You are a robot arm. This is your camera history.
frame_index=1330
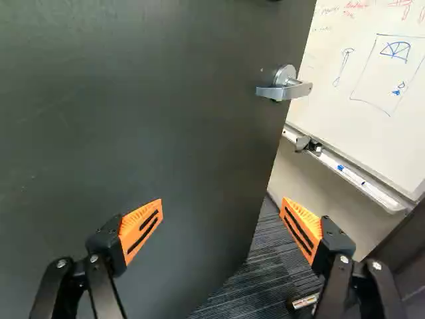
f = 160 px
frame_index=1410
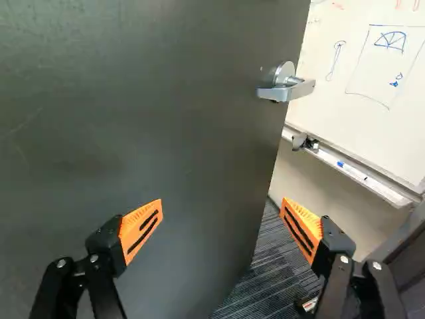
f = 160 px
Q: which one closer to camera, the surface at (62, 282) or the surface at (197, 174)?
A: The surface at (62, 282).
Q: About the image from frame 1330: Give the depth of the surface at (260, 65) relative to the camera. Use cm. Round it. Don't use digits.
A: Thirty-four centimetres.
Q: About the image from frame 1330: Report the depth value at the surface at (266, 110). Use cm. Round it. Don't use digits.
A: Forty-two centimetres.
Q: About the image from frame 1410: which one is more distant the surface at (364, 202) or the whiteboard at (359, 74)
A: The surface at (364, 202).
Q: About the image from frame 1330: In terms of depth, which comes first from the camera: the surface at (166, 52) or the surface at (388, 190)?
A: The surface at (166, 52).
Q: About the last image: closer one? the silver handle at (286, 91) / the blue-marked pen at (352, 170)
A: The silver handle.
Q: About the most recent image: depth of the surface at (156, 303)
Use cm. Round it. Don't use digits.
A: Forty-one centimetres.
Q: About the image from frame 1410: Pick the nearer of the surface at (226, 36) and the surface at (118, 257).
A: The surface at (118, 257).
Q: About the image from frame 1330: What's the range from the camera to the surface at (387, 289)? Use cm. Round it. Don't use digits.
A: Eight centimetres.
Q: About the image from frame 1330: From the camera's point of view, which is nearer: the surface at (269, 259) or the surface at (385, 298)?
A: The surface at (385, 298).
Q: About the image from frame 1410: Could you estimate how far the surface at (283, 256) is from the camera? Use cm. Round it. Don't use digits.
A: One hundred centimetres.
